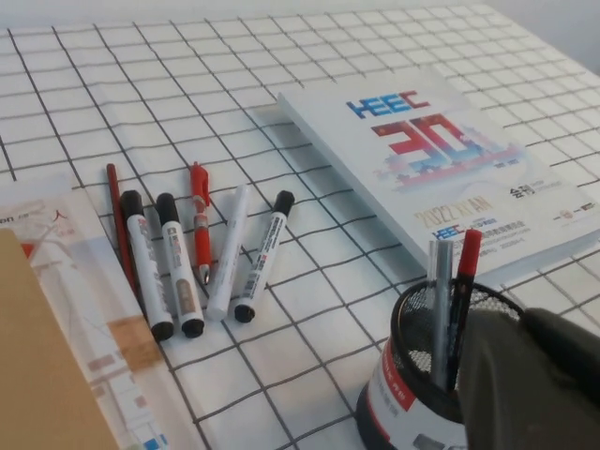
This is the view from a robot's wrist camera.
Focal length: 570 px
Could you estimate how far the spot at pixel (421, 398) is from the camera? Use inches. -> I'd estimate 11.4 inches.
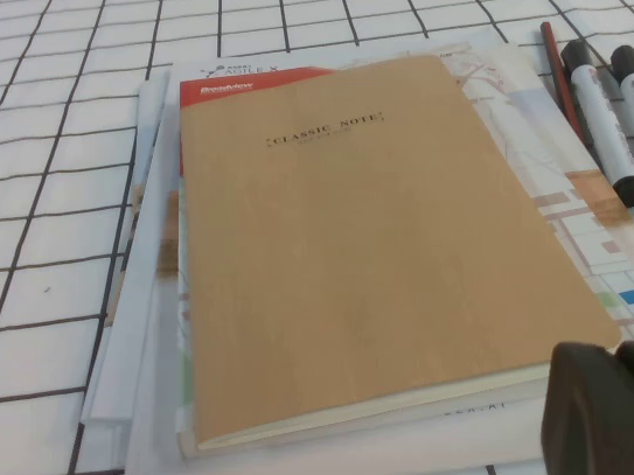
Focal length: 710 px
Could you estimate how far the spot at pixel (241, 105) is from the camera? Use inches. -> I'd estimate 14.6 inches.
